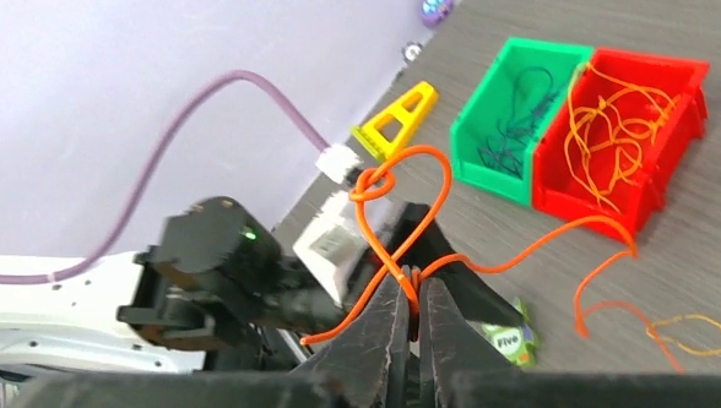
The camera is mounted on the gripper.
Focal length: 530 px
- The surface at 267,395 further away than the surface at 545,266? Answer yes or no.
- no
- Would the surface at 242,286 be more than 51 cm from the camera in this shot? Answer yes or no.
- no
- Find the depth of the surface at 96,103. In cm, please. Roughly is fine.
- 74 cm
